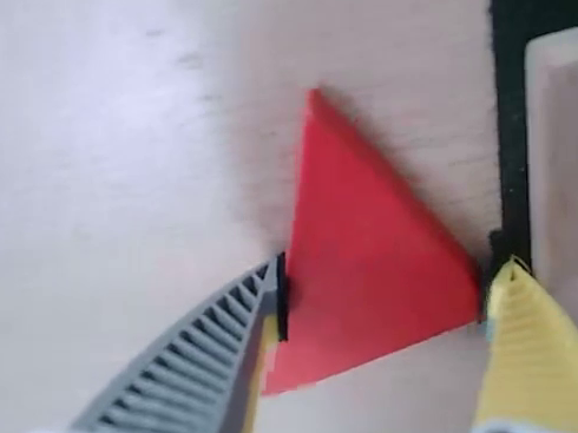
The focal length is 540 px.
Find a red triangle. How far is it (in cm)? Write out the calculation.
Pixel: (359, 250)
Edges: (290, 242), (479, 270)
Span in pixels = sqrt((479 - 290)^2 + (270 - 242)^2) = 191 px
Real span ≈ 4.3 cm
Distance = focal length * real span / span in pixels = 540 * 4.3 / 191 = 12.2 cm
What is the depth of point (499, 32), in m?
0.082
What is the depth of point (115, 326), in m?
0.136
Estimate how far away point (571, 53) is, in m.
0.079
